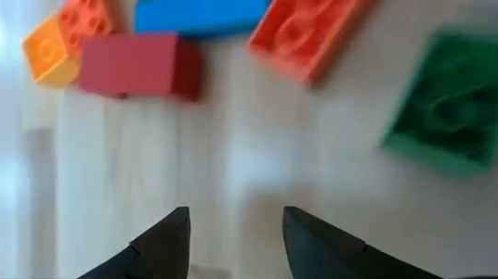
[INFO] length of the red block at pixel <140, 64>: 6.6 cm.
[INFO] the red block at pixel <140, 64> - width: 3.0 cm.
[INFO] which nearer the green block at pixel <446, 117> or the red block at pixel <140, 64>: The green block.
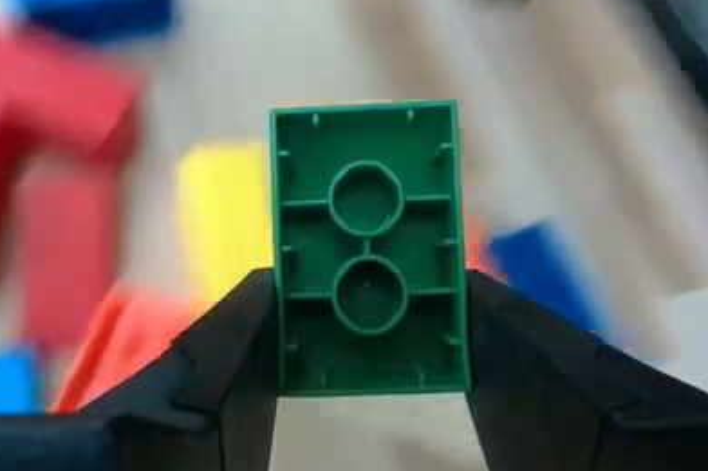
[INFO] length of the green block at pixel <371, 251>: 4.7 cm.
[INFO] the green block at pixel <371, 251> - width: 3.0 cm.
